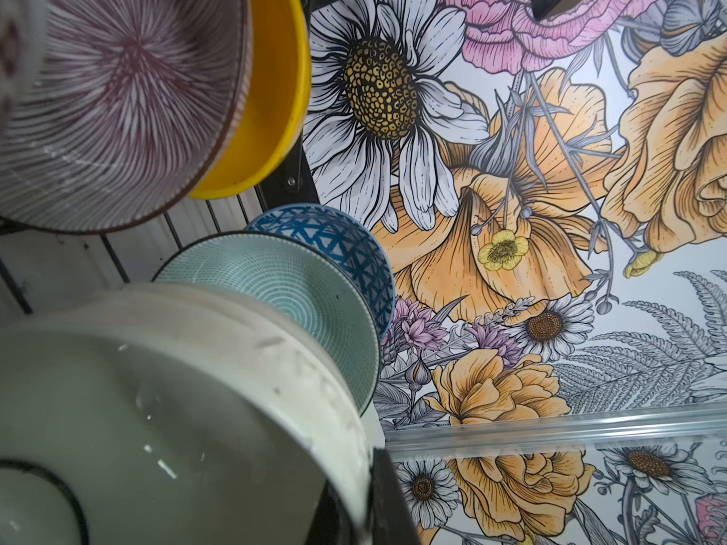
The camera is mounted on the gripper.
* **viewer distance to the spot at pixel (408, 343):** 52.6 cm.
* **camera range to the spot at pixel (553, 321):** 47.8 cm.
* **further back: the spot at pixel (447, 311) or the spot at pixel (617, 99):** The spot at pixel (447, 311).
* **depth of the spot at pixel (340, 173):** 42.1 cm.
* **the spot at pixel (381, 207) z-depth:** 43.4 cm.
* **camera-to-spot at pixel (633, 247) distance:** 42.1 cm.
